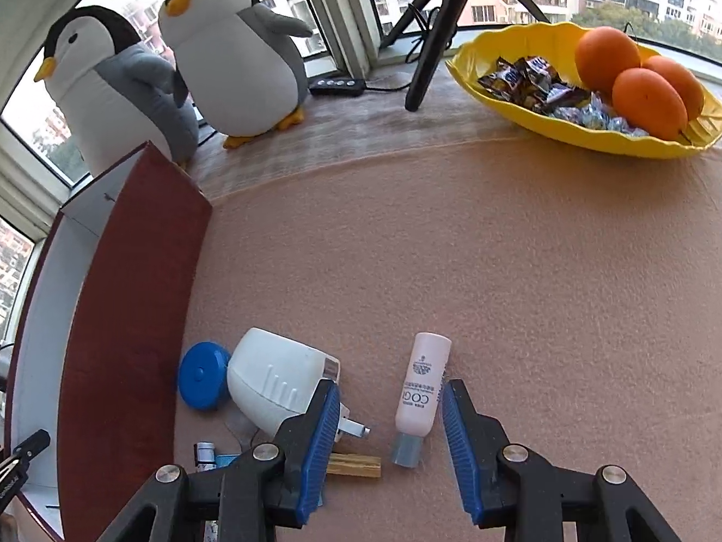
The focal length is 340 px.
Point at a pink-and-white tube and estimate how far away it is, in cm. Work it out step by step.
Position in the image: (422, 386)
Opposite edges: (402, 466), (436, 333)
Span in pixels = √((436 − 402)² + (466 − 333)²) = 137 px
True span ≈ 7.2 cm
Depth = focal length × true span ÷ span in pixels = 340 × 7.2 ÷ 137 = 17.9 cm
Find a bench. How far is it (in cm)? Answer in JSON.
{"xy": [524, 272], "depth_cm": 20.1}
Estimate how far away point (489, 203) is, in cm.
22.6
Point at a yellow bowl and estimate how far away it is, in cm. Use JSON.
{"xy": [655, 141], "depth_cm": 15.6}
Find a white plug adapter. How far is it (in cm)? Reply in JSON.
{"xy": [279, 381], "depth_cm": 15.0}
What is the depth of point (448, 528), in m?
0.15
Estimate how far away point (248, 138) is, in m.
0.33
